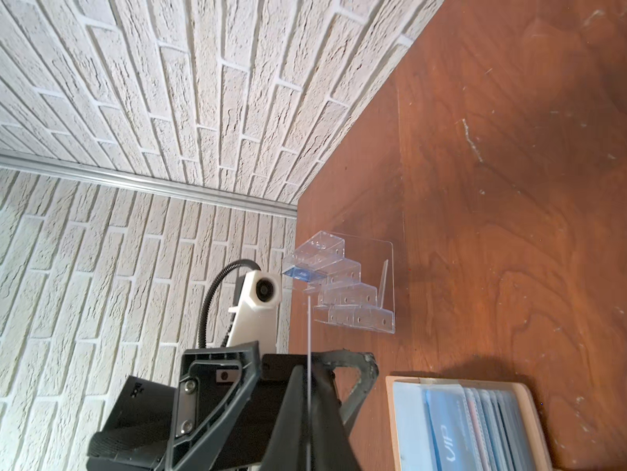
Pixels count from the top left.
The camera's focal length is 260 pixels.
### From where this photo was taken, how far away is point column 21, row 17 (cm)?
36.6 centimetres

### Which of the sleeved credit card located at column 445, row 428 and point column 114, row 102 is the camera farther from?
point column 114, row 102

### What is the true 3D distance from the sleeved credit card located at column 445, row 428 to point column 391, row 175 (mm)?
261 millimetres

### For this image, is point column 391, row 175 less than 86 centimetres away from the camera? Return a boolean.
true

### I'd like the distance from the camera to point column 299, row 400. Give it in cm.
7.9 centimetres

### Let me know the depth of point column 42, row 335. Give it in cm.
62.9 centimetres

